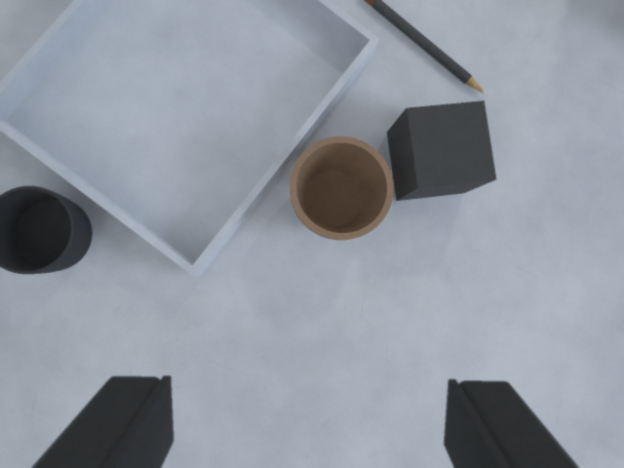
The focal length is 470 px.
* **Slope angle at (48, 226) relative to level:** 0 degrees
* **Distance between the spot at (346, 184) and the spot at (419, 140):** 0.06 metres
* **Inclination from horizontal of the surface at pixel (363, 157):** 83 degrees
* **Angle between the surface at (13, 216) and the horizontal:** 85 degrees
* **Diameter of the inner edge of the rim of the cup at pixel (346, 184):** 0.05 metres
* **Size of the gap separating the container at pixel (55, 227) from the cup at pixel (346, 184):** 0.12 metres
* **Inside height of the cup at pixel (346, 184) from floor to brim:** 0.04 metres
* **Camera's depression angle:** 83 degrees
